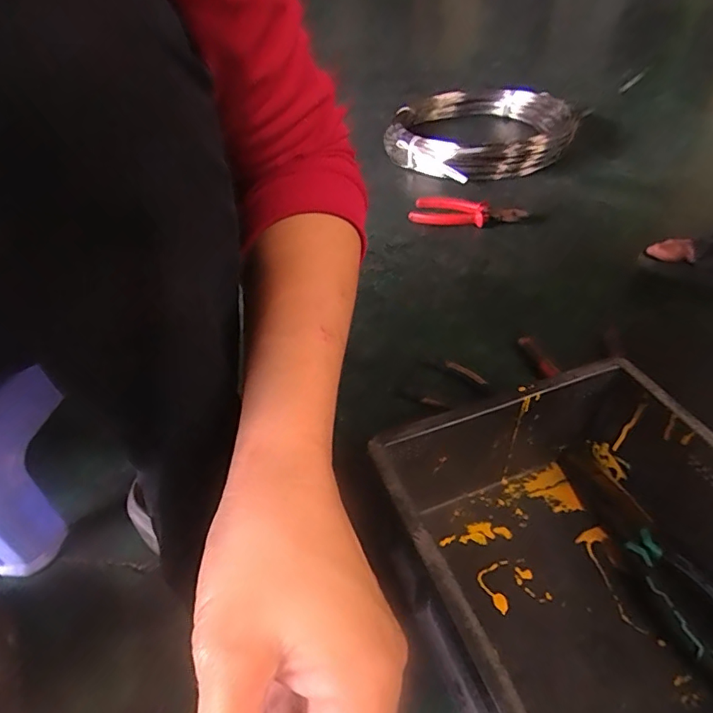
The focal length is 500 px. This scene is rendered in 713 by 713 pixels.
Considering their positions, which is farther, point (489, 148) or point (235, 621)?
point (489, 148)

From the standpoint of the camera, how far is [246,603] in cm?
14.6

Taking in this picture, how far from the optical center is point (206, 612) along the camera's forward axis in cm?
15.0

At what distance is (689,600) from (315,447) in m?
0.38

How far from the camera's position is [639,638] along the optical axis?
38.8cm

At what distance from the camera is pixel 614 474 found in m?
0.48

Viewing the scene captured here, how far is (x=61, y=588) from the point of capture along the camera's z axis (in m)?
0.44

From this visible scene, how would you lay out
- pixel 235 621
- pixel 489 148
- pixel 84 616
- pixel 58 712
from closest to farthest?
pixel 235 621
pixel 58 712
pixel 84 616
pixel 489 148

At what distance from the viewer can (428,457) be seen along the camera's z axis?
417 mm

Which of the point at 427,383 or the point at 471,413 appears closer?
the point at 471,413

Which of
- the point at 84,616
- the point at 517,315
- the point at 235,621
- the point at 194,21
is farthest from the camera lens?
the point at 517,315

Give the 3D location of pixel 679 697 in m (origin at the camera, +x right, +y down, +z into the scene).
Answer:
(0.230, 0.242, 0.358)

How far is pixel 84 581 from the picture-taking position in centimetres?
44.6

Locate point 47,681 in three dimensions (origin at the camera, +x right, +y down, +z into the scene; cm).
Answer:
(-23.6, 24.8, 38.4)

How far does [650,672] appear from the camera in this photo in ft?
1.22

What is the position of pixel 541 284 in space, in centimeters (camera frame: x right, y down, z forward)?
(27.3, -10.7, 74.3)

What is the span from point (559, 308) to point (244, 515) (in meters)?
0.63

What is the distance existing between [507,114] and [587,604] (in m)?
1.08

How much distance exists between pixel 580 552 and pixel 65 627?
439 millimetres

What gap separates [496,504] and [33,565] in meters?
0.42

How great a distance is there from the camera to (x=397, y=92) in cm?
123.7

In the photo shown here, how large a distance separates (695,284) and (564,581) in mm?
467

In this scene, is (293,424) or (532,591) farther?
(532,591)
